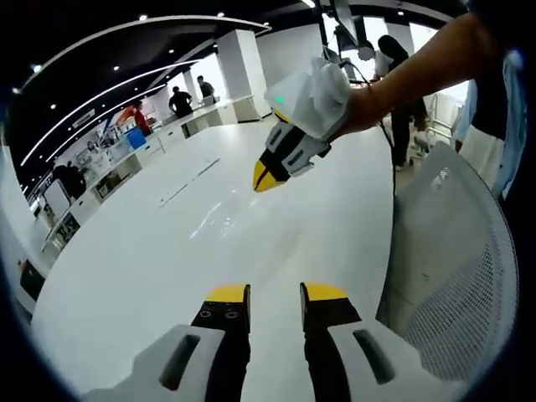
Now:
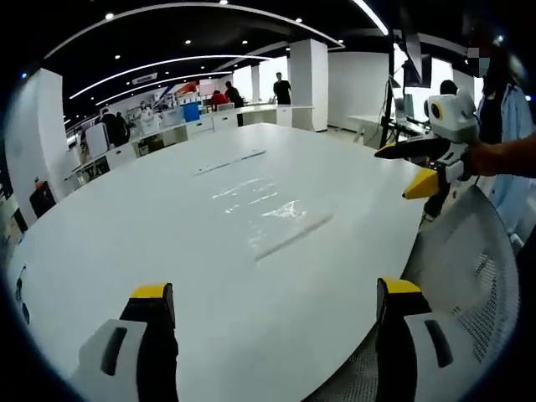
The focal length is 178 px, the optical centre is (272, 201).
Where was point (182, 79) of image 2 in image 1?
[120, 106]
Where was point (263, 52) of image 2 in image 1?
[191, 55]
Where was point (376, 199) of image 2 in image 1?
[344, 175]
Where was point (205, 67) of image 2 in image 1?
[138, 87]
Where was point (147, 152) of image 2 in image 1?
[107, 191]
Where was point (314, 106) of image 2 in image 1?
[253, 94]
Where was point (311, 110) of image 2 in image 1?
[251, 98]
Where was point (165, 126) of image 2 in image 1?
[116, 160]
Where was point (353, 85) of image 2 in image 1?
[288, 63]
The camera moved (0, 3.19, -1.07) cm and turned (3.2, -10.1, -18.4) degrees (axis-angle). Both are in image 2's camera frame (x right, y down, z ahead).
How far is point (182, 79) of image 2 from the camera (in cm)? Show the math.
Match in image 1: (120, 106)
Lens distortion: too large to triangulate
Depth by eye ≈ 490.9 cm
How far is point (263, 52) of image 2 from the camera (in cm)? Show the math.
Match in image 1: (191, 55)
Lens distortion: too large to triangulate
Depth by eye ≈ 449.5 cm
